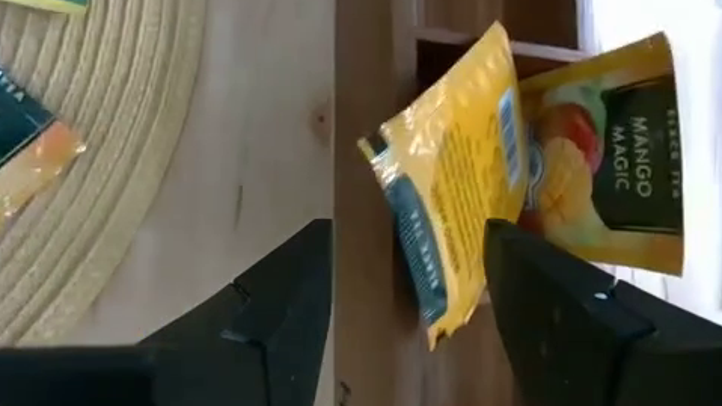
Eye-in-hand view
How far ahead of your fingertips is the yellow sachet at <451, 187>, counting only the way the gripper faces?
about 17 millimetres

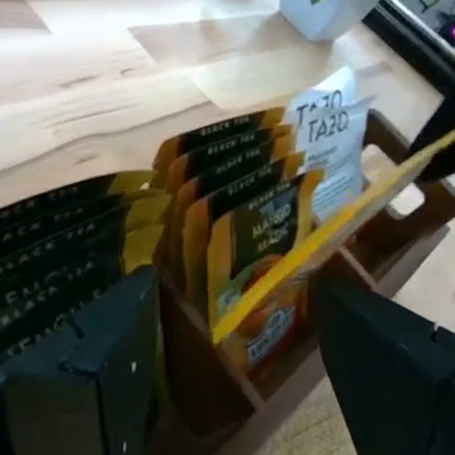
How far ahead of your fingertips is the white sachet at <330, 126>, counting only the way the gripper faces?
about 106 millimetres

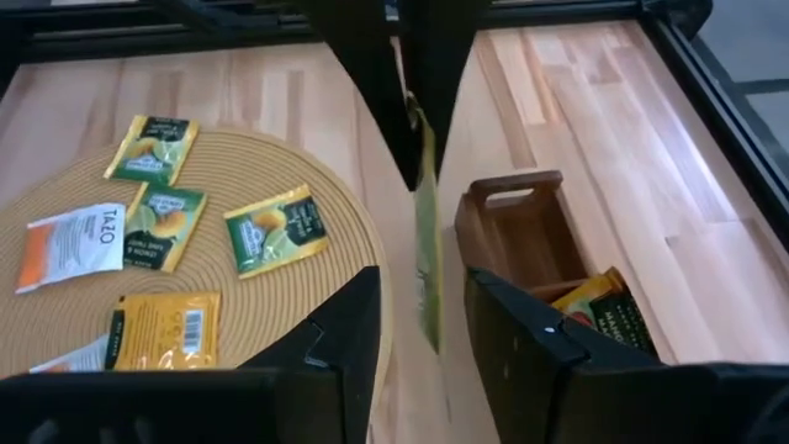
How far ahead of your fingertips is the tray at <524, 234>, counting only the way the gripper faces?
about 216 millimetres

